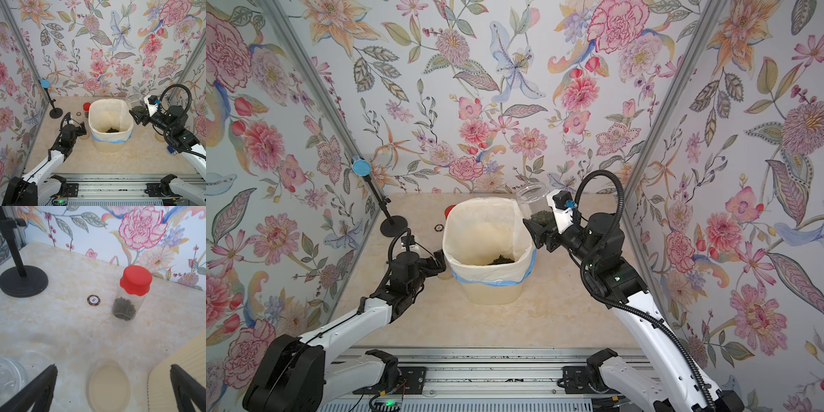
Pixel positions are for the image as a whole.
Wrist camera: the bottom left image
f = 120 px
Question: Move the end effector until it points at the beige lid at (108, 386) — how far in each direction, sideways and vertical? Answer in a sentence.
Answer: Before approaching the beige lid at (108, 386), the arm must first move 0.011 m left and 0.150 m down.

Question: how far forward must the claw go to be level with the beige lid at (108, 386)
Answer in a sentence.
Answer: In the pointing direction, the distance still to close between the jaws and the beige lid at (108, 386) is 0.076 m.

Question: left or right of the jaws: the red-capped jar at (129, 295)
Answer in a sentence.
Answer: To center on the red-capped jar at (129, 295), the arm must translate right.

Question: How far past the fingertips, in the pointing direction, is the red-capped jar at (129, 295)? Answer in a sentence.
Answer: Depth-wise, along the approach, the red-capped jar at (129, 295) lies in front of the fingers by 0.176 m.

